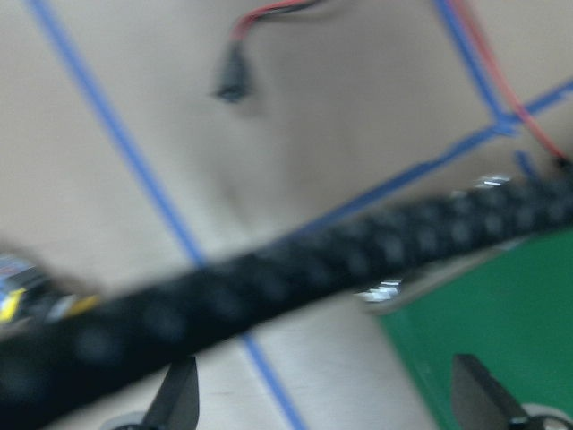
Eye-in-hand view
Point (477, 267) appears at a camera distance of 23.0 cm.
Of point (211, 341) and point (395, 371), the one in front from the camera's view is point (211, 341).
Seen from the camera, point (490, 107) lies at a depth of 29.3 cm.
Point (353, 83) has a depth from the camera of 28.6 cm.
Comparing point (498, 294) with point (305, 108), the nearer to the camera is point (498, 294).
